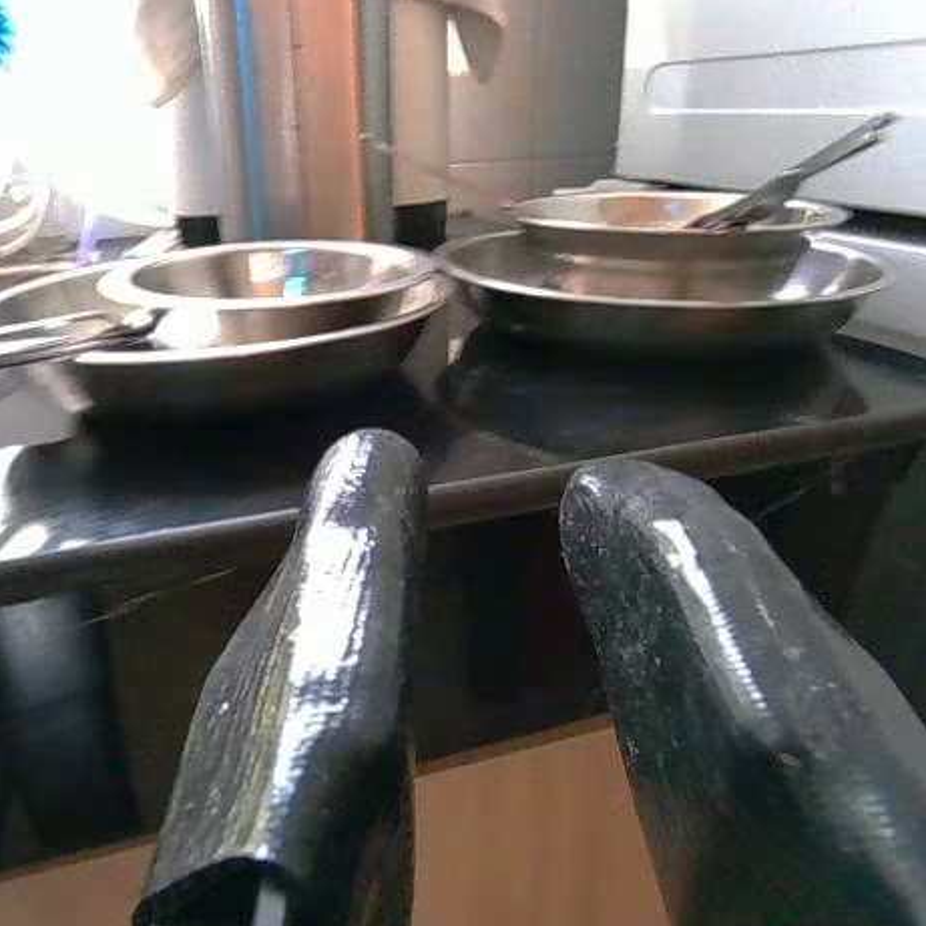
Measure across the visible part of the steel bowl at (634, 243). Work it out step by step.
Actual size ≈ 11.5 cm
Edge pixels: (526, 240), (807, 249)
Size in the image = √((807 - 526)² + (249 - 240)²) = 281 px
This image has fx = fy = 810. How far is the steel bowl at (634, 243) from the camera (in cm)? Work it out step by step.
Distance from the camera = focal length × actual size / size in the image = 810 × 11.5 / 281 = 33.1 cm
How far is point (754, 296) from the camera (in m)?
0.34
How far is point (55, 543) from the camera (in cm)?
21.7
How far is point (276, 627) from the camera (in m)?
0.07
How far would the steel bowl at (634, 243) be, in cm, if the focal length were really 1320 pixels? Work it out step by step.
Distance from the camera = focal length × actual size / size in the image = 1320 × 11.5 / 281 = 54.0 cm
